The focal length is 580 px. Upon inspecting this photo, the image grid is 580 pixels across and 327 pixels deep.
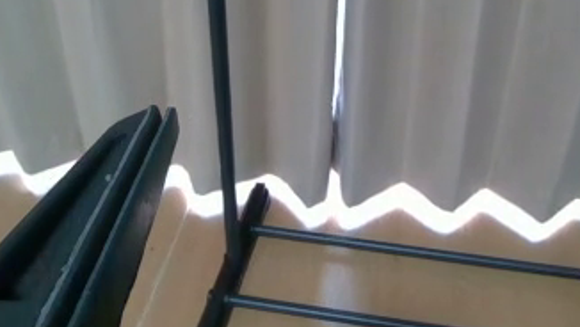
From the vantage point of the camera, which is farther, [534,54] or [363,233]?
[363,233]

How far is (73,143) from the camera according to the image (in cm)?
118.4

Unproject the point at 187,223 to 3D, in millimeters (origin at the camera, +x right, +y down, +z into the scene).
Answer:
(-189, 109, 1113)

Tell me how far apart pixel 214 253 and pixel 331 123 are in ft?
1.016

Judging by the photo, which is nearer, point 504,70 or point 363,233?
point 504,70

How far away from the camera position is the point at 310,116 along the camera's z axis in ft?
3.300

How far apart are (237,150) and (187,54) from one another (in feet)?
0.707

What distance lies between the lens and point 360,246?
104.4 cm

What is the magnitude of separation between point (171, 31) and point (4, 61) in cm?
31.4

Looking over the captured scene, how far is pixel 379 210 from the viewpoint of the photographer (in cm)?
110.8

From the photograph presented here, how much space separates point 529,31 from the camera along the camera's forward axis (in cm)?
86.3

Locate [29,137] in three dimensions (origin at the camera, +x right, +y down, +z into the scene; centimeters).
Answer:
(-49.4, -5.2, 115.3)

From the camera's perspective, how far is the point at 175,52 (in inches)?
39.19

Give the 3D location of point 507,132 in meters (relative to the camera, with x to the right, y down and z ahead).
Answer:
(0.380, -0.056, 0.987)

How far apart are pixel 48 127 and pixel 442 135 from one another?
73.8cm

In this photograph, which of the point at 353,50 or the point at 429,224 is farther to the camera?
the point at 429,224

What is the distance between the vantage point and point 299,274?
1.011 m

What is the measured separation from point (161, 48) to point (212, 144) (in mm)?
194

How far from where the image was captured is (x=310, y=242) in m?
1.064

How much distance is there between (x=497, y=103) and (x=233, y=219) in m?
0.476

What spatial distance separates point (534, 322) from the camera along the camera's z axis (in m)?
0.921
